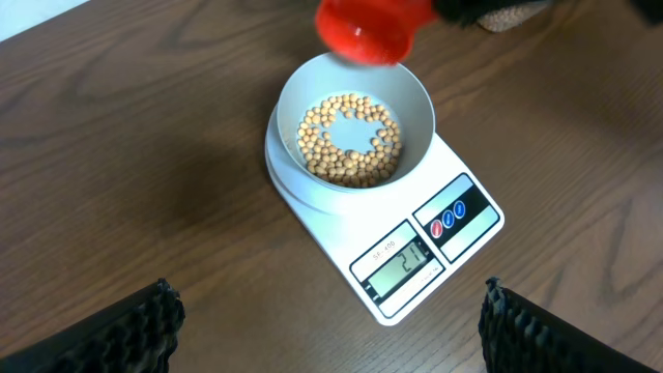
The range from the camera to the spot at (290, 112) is 27.0 cm.
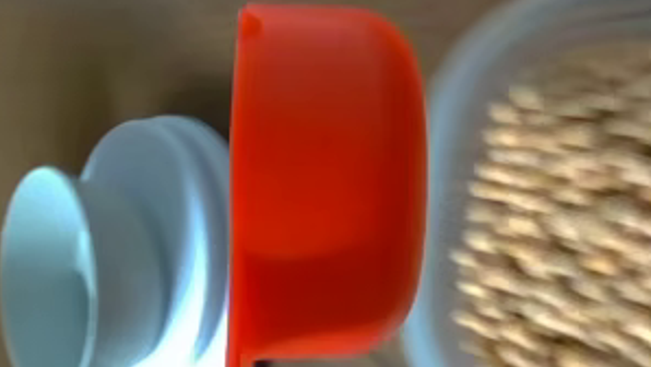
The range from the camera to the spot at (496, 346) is 18.9 cm.
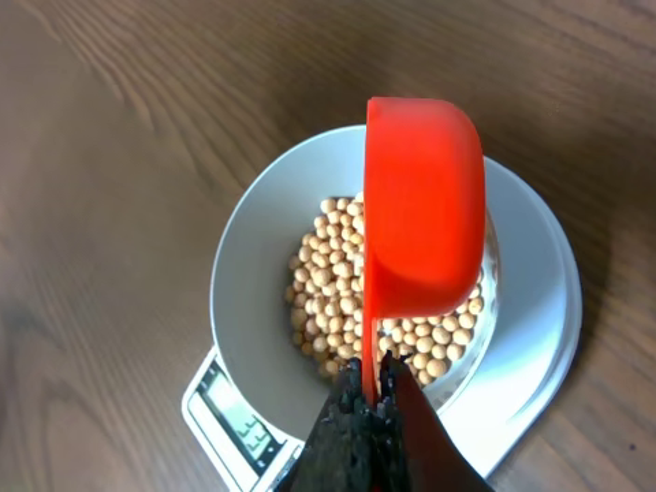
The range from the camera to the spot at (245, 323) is 19.5 cm.
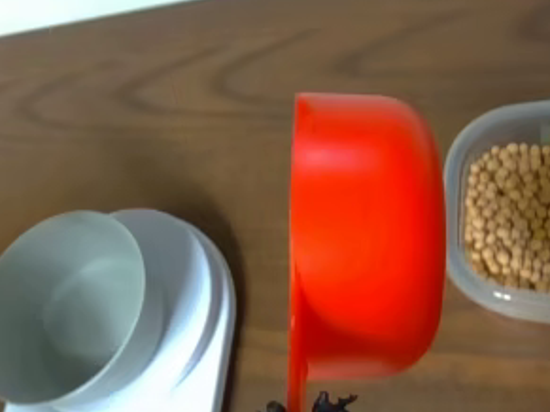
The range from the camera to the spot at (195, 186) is 46.9 cm.
